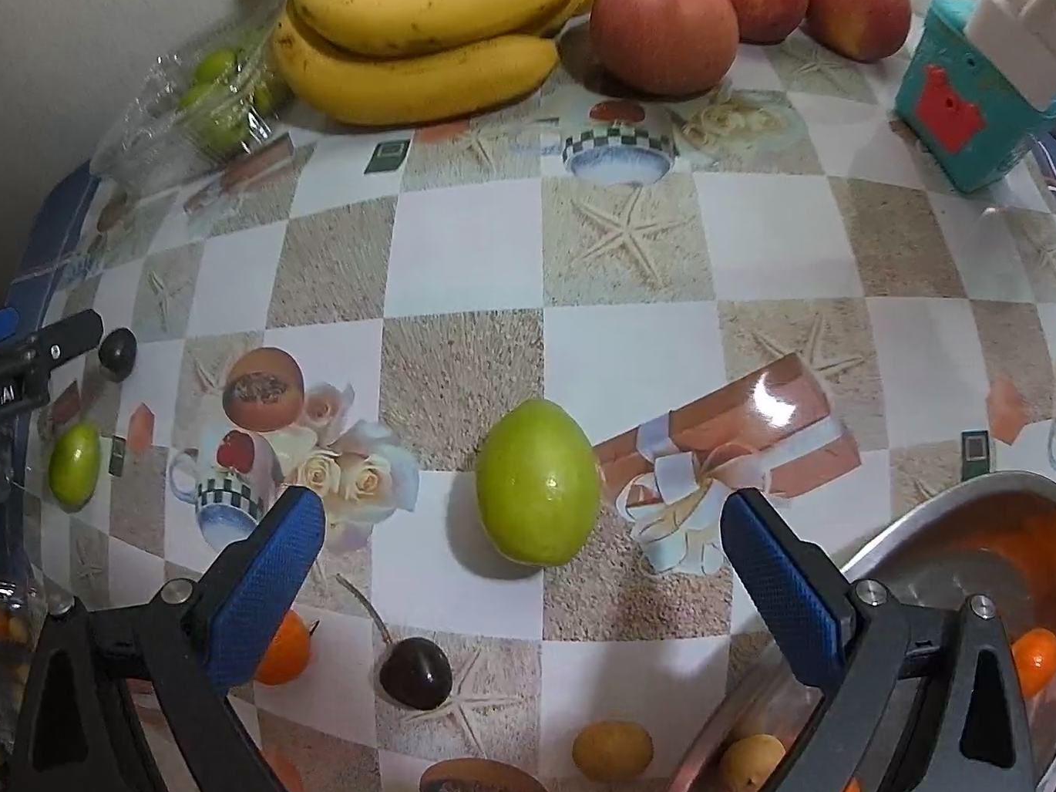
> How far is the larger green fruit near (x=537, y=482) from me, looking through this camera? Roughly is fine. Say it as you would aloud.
thirteen centimetres
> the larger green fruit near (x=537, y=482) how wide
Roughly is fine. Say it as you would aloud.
four centimetres
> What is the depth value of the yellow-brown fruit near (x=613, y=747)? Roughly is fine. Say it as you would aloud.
eleven centimetres
